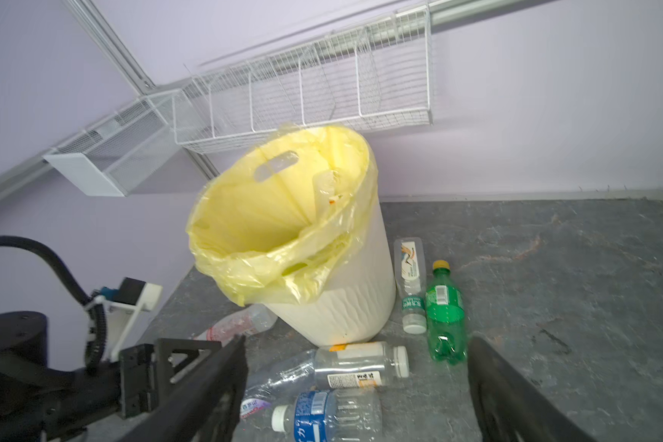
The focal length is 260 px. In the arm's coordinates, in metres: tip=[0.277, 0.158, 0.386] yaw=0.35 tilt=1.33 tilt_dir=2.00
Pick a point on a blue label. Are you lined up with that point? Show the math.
Blue label: pixel (312, 404)
Spot straight below the gripper: below the image
Error right in the image ≈ -0.160 m
Error up in the image ≈ 0.065 m
Image right, in the arm's axes = (cos(yaw), sin(yaw)) = (cos(0.35), sin(0.35)) = (0.939, 0.343)
Image up, in the arm's axes = (-sin(yaw), cos(yaw)) = (-0.343, 0.939)
Move = error right × image right + error up × image up = -0.160 × (0.939, 0.343) + 0.065 × (-0.343, 0.939) = (-0.173, 0.006) m
New position = tip + move = (0.277, 0.158) + (-0.173, 0.006) = (0.104, 0.164) m
Distance to move = √((-0.173)² + 0.006²) = 0.173 m
Lined up (within 0.02 m)? 0.173 ≥ 0.02, so no
